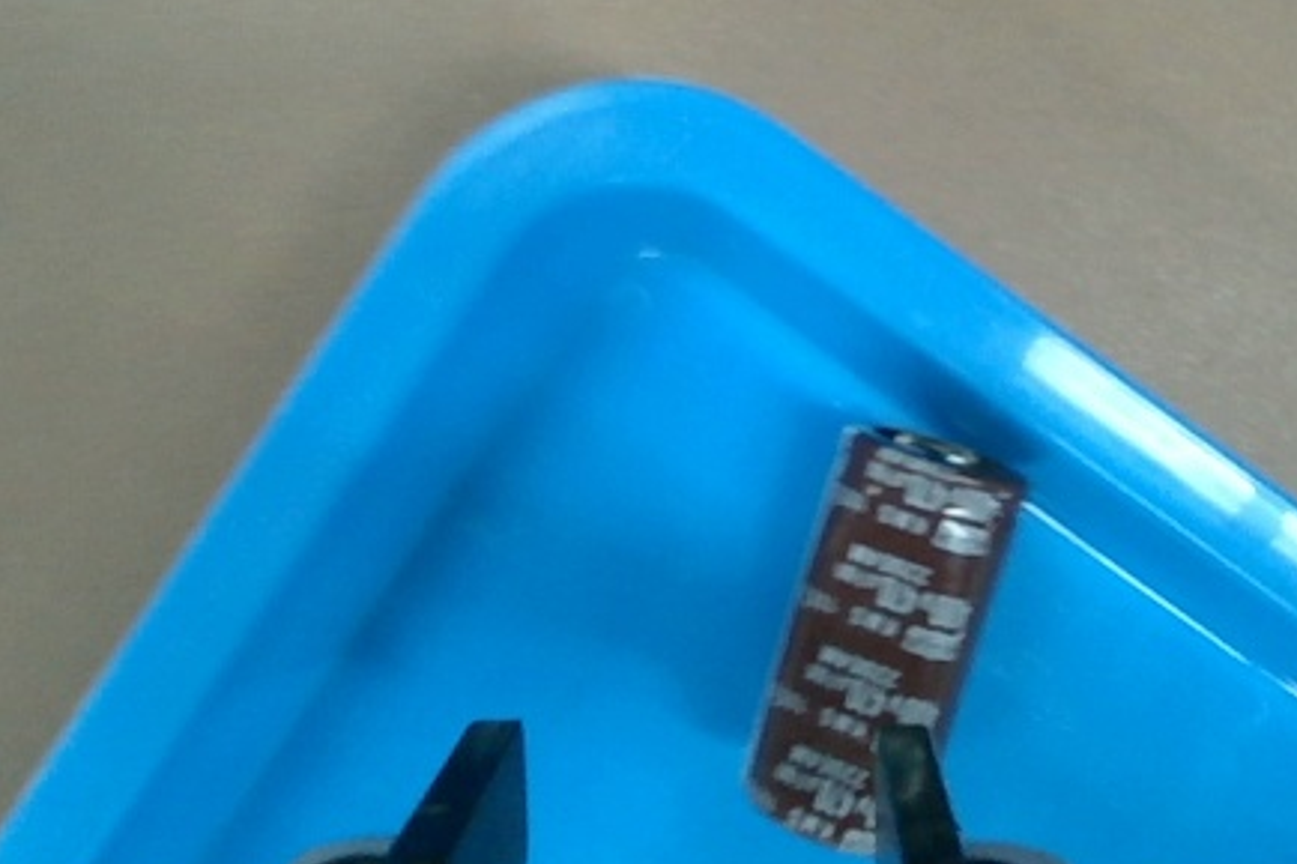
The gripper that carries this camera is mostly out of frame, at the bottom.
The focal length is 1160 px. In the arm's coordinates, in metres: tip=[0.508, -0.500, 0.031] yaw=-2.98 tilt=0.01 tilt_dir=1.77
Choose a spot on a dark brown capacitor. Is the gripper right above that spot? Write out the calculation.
Dark brown capacitor: at (883, 629)
Spot straight below the gripper: (707, 736)
Offset right in the picture ≈ 0.028 m
Offset up in the picture ≈ 0.025 m
Picture right, in the arm's axes = (cos(yaw), sin(yaw)) = (cos(-2.98), sin(-2.98)) = (-0.987, -0.161)
Picture up, in the arm's axes = (-sin(yaw), cos(yaw)) = (0.161, -0.987)
Move = offset right · picture right + offset up · picture up = 0.028 · (-0.987, -0.161) + 0.025 · (0.161, -0.987) = (-0.024, -0.029) m
New position = tip + move = (0.508, -0.500) + (-0.024, -0.029) = (0.484, -0.529) m
Length of the move = √((-0.024)² + (-0.029)²) = 0.038 m
Lined up (within 0.02 m)? 0.038 ≥ 0.02, so no
